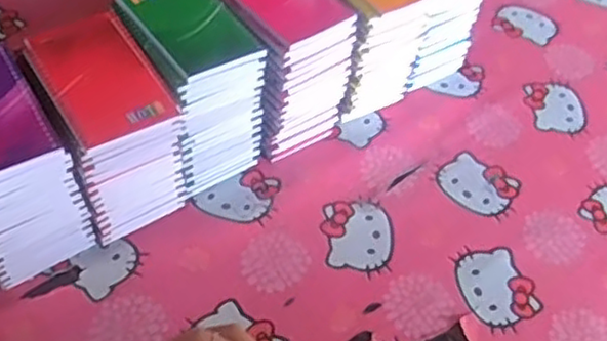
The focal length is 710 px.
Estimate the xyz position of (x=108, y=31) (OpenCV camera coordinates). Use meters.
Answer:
(-0.171, -0.122, 0.616)

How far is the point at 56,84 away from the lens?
0.570 m

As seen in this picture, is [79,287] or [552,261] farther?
[552,261]

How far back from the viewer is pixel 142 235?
2.223ft

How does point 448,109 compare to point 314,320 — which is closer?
point 314,320

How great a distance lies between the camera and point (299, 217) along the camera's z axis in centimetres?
71.3

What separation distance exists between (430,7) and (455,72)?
159 millimetres

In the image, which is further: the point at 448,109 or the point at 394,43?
the point at 448,109

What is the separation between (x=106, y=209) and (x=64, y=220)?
0.120 feet

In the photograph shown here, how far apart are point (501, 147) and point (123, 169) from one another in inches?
17.05

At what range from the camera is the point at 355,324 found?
0.646 meters

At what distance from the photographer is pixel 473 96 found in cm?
86.5

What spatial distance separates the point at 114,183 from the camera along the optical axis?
0.608 metres

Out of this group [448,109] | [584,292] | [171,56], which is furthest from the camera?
[448,109]

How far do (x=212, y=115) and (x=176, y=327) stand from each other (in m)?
0.194

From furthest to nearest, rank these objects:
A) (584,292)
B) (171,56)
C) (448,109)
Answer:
1. (448,109)
2. (584,292)
3. (171,56)

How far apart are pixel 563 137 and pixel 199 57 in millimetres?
453

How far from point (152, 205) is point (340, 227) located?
18.7 centimetres

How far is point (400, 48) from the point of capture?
75.9 cm

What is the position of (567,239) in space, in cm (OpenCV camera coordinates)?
(27.3, 7.1, 74.1)

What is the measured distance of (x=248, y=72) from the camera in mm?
643

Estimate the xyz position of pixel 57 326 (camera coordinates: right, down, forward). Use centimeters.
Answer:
(-21.4, 13.5, 61.3)

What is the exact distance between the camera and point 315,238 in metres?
0.700
